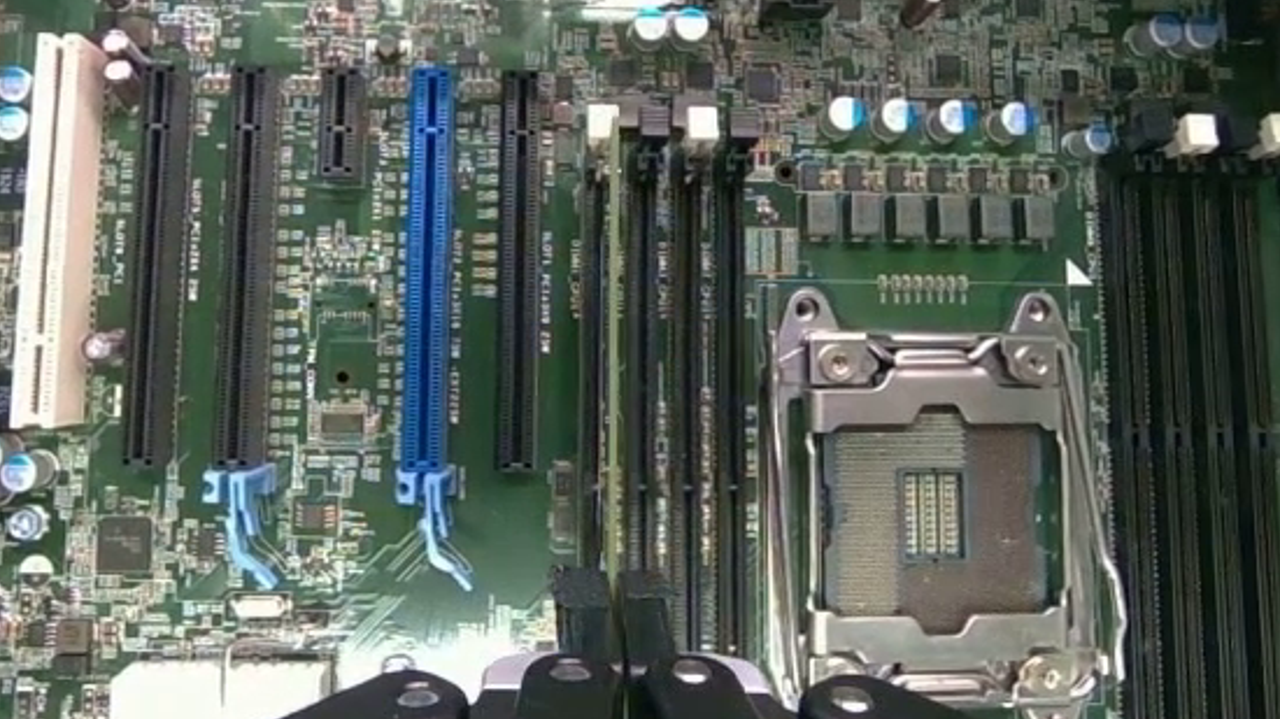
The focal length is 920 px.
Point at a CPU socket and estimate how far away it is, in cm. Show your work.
Position in the image: (939, 506)
Edges: (761, 512), (1101, 519)
Size in pixels = √((1101 − 761)² + (519 − 512)²) = 340 px
Actual size ≈ 8.0 cm
Distance from the camera = focal length × actual size ÷ size in pixels = 920 × 8.0 ÷ 340 = 21.6 cm
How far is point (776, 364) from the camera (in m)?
0.211
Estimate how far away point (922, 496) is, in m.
0.209
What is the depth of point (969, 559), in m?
0.208
